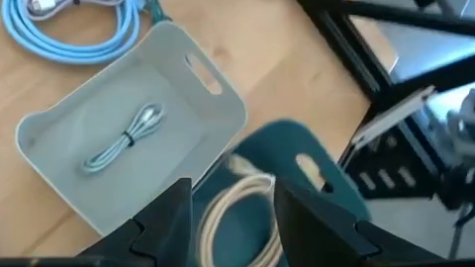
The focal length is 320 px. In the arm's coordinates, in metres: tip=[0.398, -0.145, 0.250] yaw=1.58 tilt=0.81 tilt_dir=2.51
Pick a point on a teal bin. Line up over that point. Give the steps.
Teal bin: pixel (282, 140)
Going straight down, the gripper lands at: (77, 210)
Error right in the image ≈ 0.183 m
Error up in the image ≈ 0.074 m
Image right, in the arm's axes = (cos(yaw), sin(yaw)) = (cos(1.58), sin(1.58)) = (-0.009, 1.000)
Image up, in the arm's axes = (-sin(yaw), cos(yaw)) = (-1.000, -0.009)
Move = error right * image right + error up * image up = 0.183 * (-0.009, 1.000) + 0.074 * (-1.000, -0.009) = (-0.076, 0.182) m
Goal = tip + move = (0.398, -0.145) + (-0.076, 0.182) = (0.322, 0.037) m
Length of the move = sqrt((-0.076)^2 + 0.182^2) = 0.197 m
Already lined up (within 0.02 m)? 0.197 >= 0.02, so no
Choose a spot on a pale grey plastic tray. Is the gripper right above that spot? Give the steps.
Pale grey plastic tray: pixel (64, 133)
Going straight down, the gripper lands at: (77, 210)
Error right in the image ≈ -0.020 m
Error up in the image ≈ 0.076 m
Image right, in the arm's axes = (cos(yaw), sin(yaw)) = (cos(1.58), sin(1.58)) = (-0.009, 1.000)
Image up, in the arm's axes = (-sin(yaw), cos(yaw)) = (-1.000, -0.009)
Move = error right * image right + error up * image up = -0.020 * (-0.009, 1.000) + 0.076 * (-1.000, -0.009) = (-0.076, -0.021) m
Goal = tip + move = (0.398, -0.145) + (-0.076, -0.021) = (0.322, -0.166) m
Length of the move = sqrt((-0.076)^2 + (-0.021)^2) = 0.079 m
Lined up (within 0.02 m)? 0.079 >= 0.02, so no
